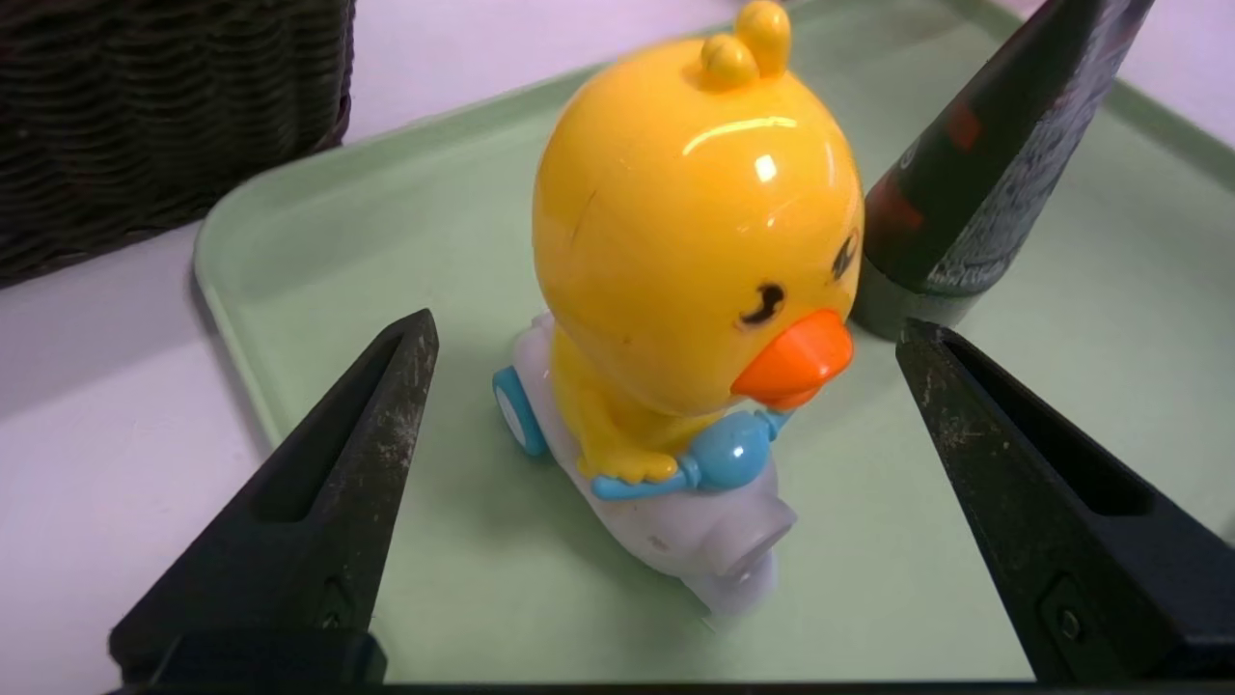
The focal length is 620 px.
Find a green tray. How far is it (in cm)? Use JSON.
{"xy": [374, 233], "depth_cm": 21.4}
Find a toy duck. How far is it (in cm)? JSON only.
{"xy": [697, 204], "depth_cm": 7.9}
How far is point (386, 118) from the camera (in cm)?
25.3
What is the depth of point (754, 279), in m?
0.081
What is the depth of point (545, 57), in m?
0.283
